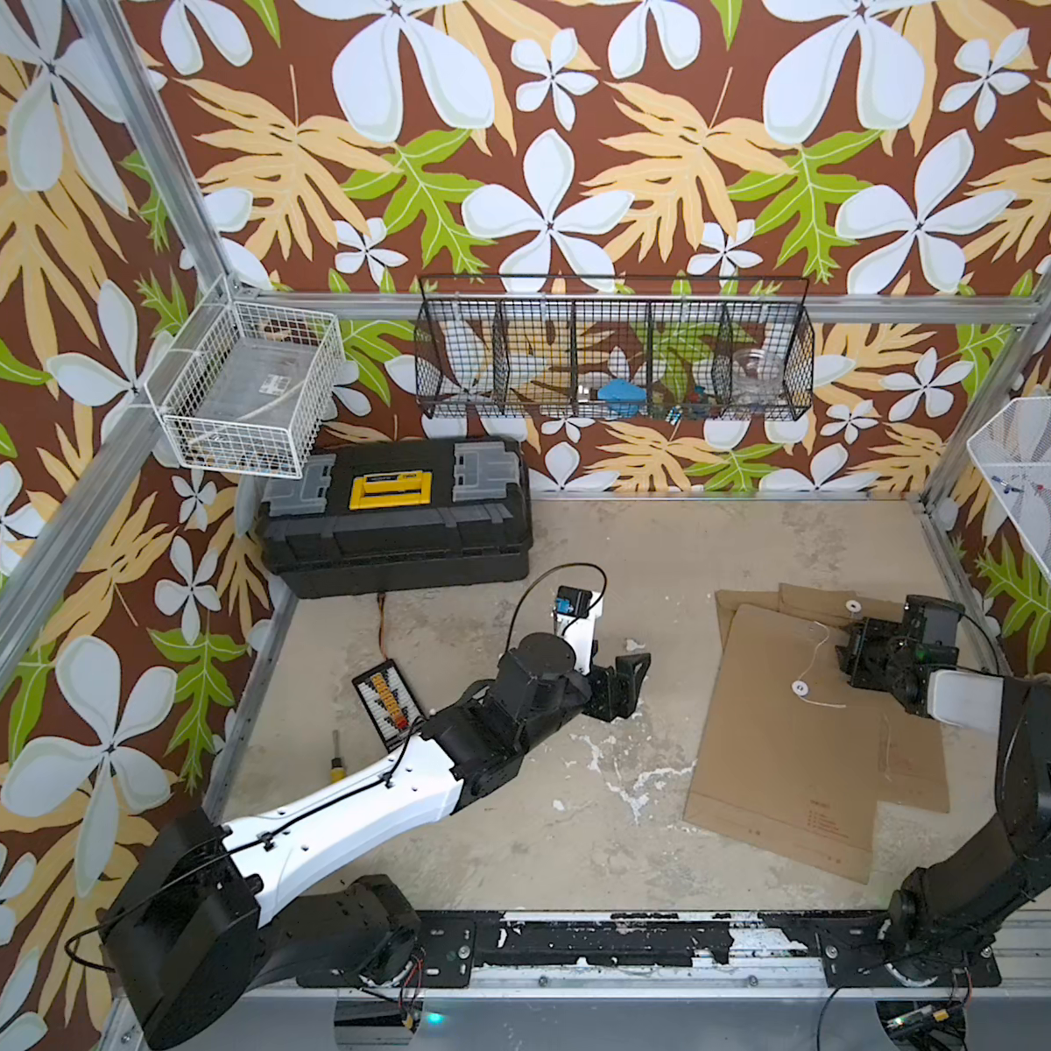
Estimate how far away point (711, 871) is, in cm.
81.9
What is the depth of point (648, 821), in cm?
85.7
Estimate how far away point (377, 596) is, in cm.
107.9
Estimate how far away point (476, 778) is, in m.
0.567
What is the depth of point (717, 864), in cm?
82.7
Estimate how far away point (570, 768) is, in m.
0.903
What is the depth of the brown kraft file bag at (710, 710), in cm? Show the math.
Real size ≈ 34.0 cm
Edge pixels: (684, 817), (737, 604)
Size in pixels = √((737 − 684)² + (817 − 604)²) = 219 px
Focal length ≈ 640 px
Distance from the camera = focal length × real size ÷ size in pixels = 640 × 34.0 ÷ 219 = 99.4 cm
